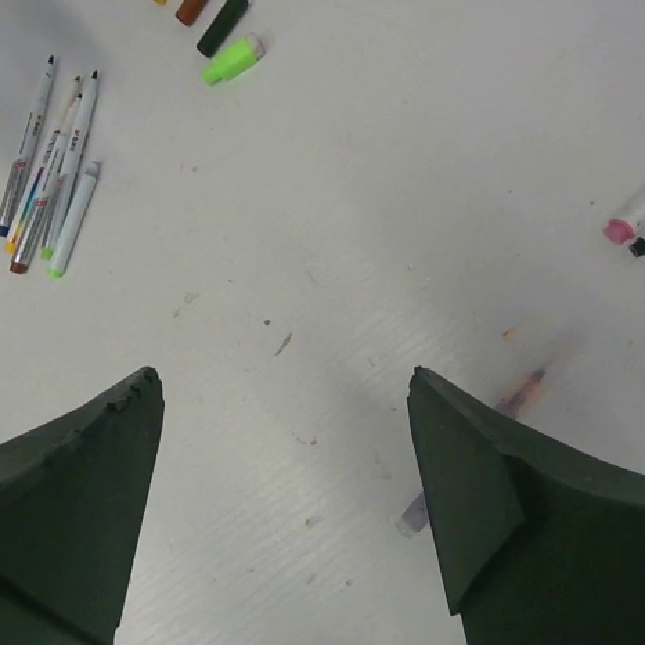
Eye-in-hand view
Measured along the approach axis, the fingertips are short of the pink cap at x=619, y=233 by 10.9 centimeters.
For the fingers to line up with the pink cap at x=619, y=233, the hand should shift 15.6 centimeters right.
